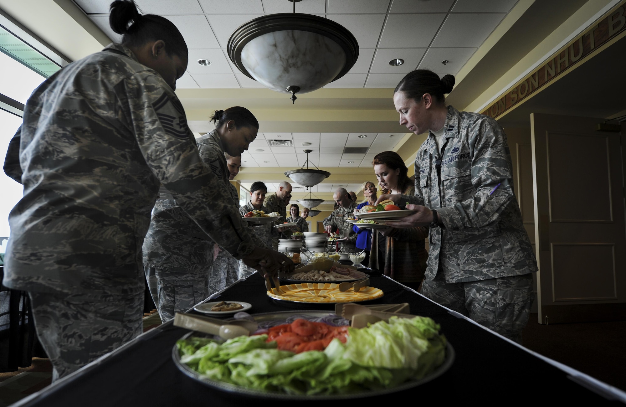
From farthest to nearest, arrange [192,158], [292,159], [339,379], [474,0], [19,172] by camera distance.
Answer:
[292,159]
[474,0]
[19,172]
[192,158]
[339,379]

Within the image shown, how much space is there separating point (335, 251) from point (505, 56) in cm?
290

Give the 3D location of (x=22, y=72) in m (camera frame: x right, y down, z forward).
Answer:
(-3.08, -1.39, 3.79)

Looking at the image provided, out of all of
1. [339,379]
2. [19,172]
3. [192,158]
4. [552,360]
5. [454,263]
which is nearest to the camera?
[339,379]

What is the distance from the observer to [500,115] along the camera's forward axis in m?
4.34

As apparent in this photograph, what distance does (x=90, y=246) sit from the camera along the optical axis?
0.81 meters

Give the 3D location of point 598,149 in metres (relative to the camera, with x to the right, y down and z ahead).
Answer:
(3.23, -0.61, 4.04)

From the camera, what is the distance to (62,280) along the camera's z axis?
0.77 metres

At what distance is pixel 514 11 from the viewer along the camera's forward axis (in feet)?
10.8

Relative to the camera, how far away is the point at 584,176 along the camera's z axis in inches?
159

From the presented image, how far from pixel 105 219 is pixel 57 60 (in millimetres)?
4296

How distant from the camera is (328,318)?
668 mm

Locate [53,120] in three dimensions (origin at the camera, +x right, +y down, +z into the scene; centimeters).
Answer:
(-61, -19, 83)

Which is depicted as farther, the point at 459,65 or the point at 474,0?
the point at 459,65

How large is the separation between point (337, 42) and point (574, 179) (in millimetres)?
3578

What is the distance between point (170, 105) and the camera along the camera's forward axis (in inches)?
35.1

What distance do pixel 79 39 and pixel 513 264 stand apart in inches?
173

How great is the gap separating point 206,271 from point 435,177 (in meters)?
1.23

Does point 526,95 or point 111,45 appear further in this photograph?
point 526,95

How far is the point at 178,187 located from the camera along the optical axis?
2.82ft

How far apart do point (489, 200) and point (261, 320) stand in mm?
933

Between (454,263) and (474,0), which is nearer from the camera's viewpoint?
(454,263)

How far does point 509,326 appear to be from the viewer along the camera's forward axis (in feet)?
4.08
